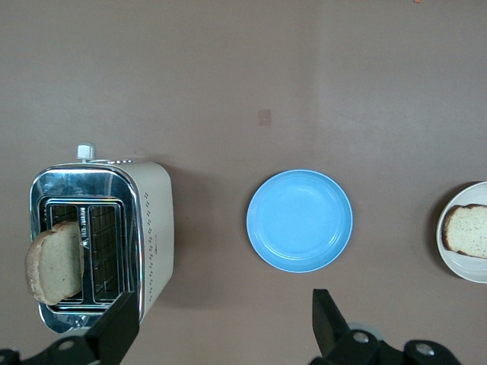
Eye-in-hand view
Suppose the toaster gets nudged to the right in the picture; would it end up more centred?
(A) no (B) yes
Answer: B
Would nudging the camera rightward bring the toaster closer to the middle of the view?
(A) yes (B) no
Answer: B
